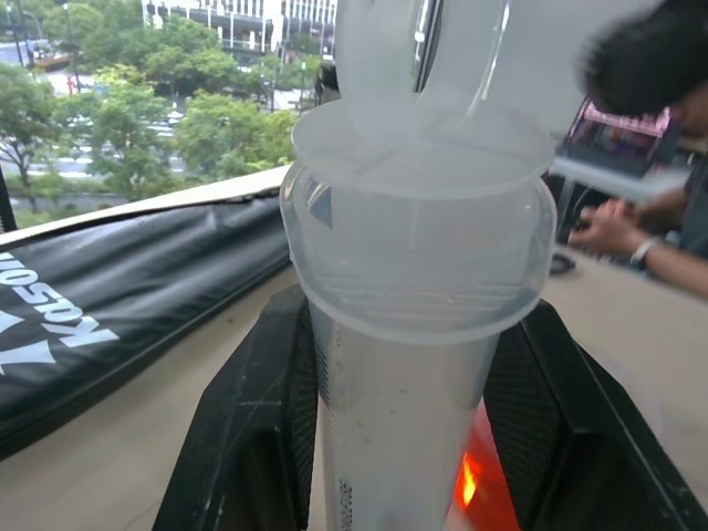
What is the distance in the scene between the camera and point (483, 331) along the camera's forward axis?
67 millimetres

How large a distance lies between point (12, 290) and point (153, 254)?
0.111 metres

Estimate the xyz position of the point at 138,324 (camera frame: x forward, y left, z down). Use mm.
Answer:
(317, 158, 41)

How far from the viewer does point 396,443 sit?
0.272 feet

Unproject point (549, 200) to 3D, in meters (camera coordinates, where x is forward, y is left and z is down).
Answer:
(0.073, -0.033, -0.012)

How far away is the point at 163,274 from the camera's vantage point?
0.374m

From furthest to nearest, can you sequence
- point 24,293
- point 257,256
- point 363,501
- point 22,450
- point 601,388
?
point 257,256 > point 24,293 > point 22,450 > point 363,501 > point 601,388

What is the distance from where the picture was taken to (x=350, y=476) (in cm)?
9.3

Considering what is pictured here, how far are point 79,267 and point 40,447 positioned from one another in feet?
0.469

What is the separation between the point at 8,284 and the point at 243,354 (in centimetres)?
32.8

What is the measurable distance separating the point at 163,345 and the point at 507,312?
1.033 feet

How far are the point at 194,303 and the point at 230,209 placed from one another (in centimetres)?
16.2

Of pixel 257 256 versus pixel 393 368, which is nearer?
pixel 393 368

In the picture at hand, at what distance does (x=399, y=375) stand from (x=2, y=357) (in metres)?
0.285

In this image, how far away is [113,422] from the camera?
0.907 feet

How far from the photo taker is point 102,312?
0.311 m

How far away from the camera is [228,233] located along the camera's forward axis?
17.93 inches

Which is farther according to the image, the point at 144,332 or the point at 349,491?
the point at 144,332

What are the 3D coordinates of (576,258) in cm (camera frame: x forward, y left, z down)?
(80.7, -41.3, -2.0)

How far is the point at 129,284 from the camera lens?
34.7 centimetres

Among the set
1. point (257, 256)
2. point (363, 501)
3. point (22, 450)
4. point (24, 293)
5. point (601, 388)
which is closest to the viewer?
point (601, 388)

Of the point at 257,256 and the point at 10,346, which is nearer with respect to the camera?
the point at 10,346

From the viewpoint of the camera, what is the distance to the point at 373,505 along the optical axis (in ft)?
0.310
